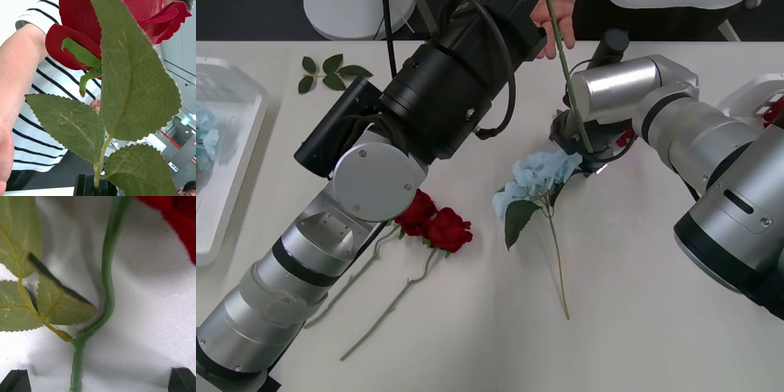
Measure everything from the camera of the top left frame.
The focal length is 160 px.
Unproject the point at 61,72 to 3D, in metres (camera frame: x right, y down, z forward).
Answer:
(-0.126, -0.087, 0.551)

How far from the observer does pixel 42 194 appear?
0.632 meters

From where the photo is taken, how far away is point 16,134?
562mm

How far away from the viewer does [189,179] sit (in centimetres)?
457.9

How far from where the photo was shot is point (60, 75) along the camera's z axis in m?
0.551

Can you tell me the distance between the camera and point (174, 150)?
4.835m

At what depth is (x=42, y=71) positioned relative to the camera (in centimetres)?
53.3

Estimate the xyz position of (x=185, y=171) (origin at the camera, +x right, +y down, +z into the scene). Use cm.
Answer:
(255.9, 215.8, 464.9)

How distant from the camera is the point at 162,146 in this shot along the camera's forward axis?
314.7cm

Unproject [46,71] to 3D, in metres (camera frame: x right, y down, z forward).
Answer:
(-0.173, -0.089, 0.535)

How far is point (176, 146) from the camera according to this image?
486.1 cm

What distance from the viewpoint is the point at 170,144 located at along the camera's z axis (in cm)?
490.0
